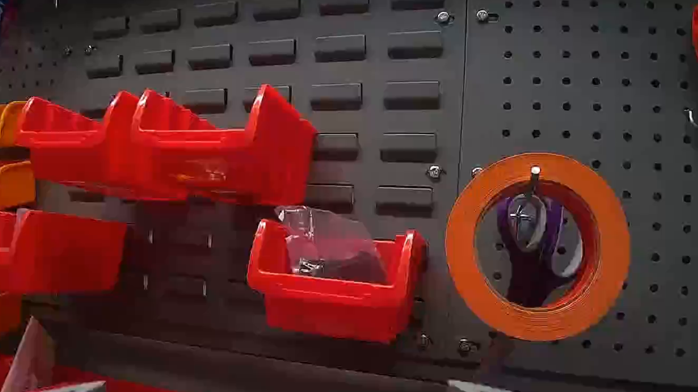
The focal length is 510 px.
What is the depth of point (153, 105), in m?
0.396
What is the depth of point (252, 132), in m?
0.348
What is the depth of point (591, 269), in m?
0.305
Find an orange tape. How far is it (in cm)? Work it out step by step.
Pixel: (574, 185)
Edges: (445, 246), (629, 246)
Apparent size = 629 - 445 = 184 px
Real size ≈ 11.3 cm
Distance = focal length * real size / apparent size = 510 * 11.3 / 184 = 31.3 cm
